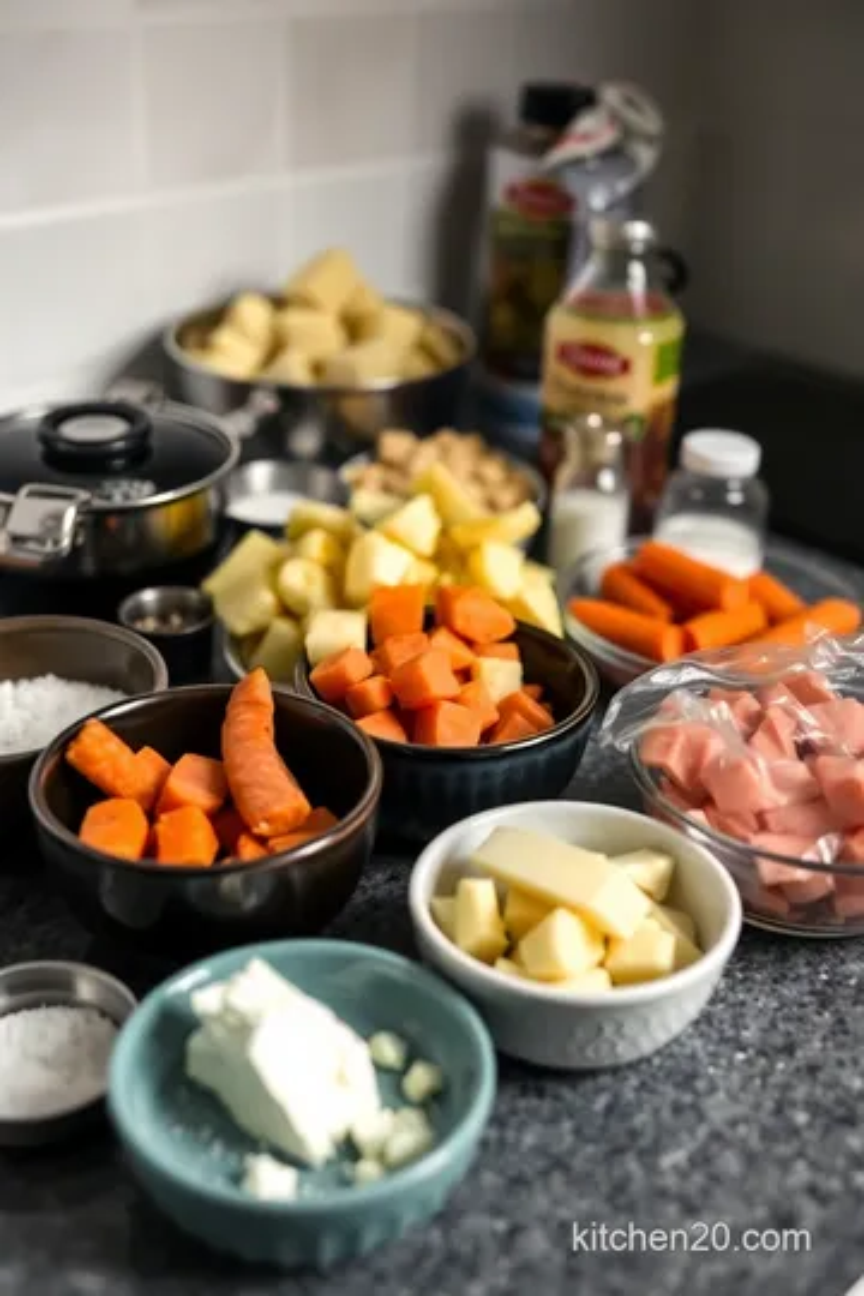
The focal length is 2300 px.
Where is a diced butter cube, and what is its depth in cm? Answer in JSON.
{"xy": [565, 877], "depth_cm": 91.5}
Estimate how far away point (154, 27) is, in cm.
131.3
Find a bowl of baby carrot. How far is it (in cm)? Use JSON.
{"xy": [207, 814], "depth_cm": 96.3}
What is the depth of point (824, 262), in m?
1.575
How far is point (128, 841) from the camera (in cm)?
93.1
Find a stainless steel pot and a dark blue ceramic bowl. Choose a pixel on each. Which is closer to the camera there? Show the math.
Stainless steel pot: pixel (320, 402), depth ≈ 130.9 cm
Dark blue ceramic bowl: pixel (495, 766), depth ≈ 100.2 cm
Comparison: 100.2 < 130.9
Closer to the camera: dark blue ceramic bowl
